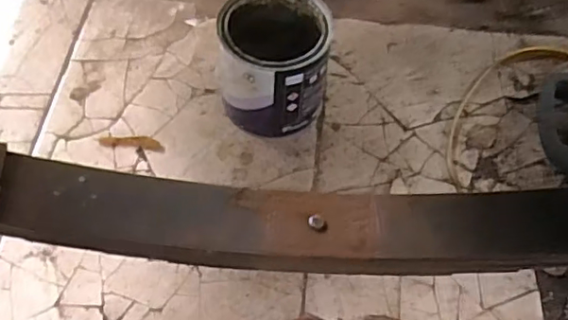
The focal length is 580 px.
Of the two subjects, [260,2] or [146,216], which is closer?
[146,216]

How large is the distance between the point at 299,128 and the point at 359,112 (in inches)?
3.85

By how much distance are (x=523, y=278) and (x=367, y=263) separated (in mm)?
337

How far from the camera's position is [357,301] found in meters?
0.715

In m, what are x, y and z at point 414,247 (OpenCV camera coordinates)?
(0.113, 0.076, 0.500)

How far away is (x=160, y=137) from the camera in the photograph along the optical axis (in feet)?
2.651

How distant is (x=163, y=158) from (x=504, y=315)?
484 mm

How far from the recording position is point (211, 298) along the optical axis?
2.315 feet

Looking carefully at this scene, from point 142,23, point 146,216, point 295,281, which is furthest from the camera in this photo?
point 142,23

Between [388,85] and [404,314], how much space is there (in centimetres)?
33.9

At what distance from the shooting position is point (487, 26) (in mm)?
914

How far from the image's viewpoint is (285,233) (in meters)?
0.482

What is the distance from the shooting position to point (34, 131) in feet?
2.676

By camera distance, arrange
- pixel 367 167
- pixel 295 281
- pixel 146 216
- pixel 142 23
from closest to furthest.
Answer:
pixel 146 216 < pixel 295 281 < pixel 367 167 < pixel 142 23

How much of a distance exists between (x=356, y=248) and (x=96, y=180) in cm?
22.4

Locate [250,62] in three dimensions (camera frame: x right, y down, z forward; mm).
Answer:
(-40, -117, 700)

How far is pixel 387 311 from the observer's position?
71.0 cm

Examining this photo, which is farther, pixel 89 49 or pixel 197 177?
pixel 89 49

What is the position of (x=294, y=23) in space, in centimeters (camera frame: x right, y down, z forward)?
(1.5, -19.7, 83.9)

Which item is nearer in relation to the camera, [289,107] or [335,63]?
[289,107]

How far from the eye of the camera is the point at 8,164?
0.447 m

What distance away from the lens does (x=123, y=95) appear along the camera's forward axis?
0.843 meters

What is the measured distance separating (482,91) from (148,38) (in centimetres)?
51.1
